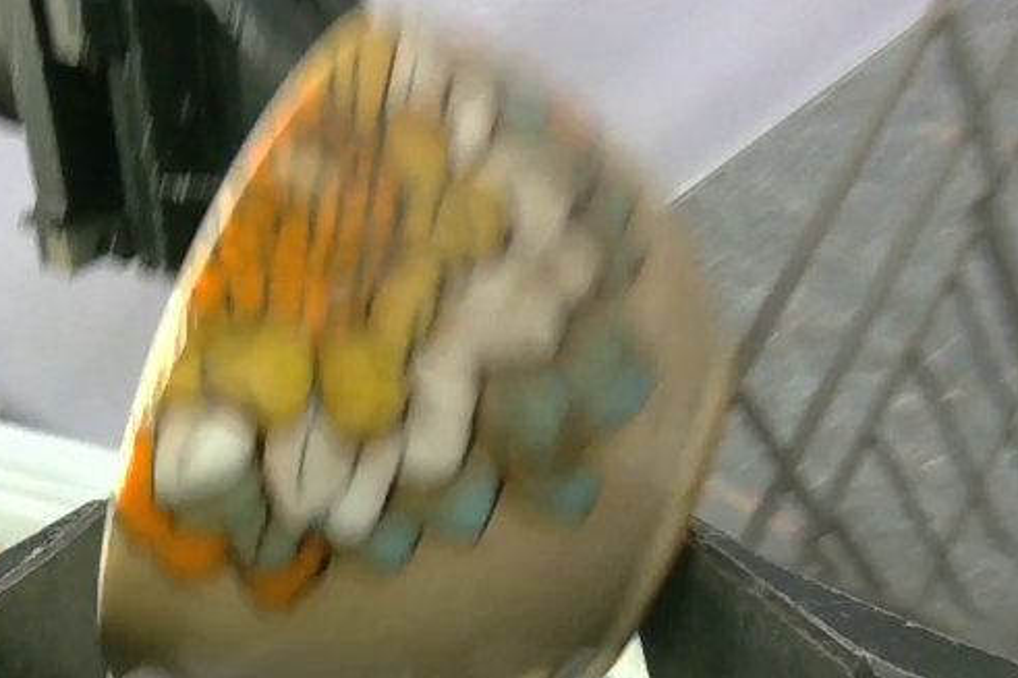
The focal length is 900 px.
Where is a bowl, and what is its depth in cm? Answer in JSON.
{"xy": [436, 401], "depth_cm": 9.7}
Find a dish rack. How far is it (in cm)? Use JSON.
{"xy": [992, 283], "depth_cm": 44.4}
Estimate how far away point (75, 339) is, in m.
0.72
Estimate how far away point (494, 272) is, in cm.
10.0
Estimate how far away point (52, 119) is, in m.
0.18
